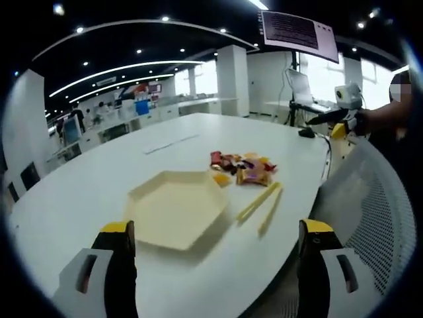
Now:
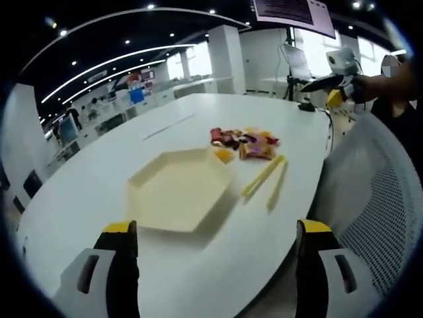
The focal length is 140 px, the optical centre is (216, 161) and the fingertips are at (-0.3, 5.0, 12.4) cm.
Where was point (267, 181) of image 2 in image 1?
[261, 207]
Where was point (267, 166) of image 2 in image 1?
[262, 192]
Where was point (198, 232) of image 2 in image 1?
[193, 251]
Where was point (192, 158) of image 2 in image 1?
[191, 179]
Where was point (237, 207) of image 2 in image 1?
[231, 231]
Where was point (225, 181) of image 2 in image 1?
[220, 205]
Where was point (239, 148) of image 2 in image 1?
[237, 173]
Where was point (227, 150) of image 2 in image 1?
[225, 175]
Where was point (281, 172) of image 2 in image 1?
[275, 199]
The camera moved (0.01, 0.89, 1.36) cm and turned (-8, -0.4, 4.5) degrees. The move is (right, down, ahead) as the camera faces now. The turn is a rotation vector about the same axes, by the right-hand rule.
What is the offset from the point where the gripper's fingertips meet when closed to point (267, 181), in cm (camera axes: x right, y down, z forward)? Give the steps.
Same point in image 1: (261, 207)
Lens distortion: small
With the camera's turn undone = (261, 207) rotated by (8, 0.4, -4.5) degrees = (263, 183)
Shift in x = 263 - 267 = -4 px, too small to triangulate
Depth by eye: about 25.3 cm
Right of the camera: about 9.8 cm
Down from the camera: about 3.7 cm
Offset = (right, down, depth) - fingertips = (9.8, 3.7, 25.3) - (-0.3, 5.0, 12.4) = (10.1, -1.3, 12.9) cm
Between the fingers? no
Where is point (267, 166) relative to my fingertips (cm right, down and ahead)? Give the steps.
Same point in image 1: (262, 192)
Lens distortion: small
With the camera's turn undone = (262, 192) rotated by (8, 0.4, -4.5) degrees = (264, 168)
Shift in x = 264 - 267 = -3 px, too small to triangulate
Depth by eye: about 27.2 cm
Right of the camera: about 10.4 cm
Down from the camera: about 1.0 cm
Offset = (right, down, depth) - fingertips = (10.4, 1.0, 27.2) - (-0.3, 5.0, 12.4) = (10.7, -4.0, 14.8) cm
Between the fingers? no
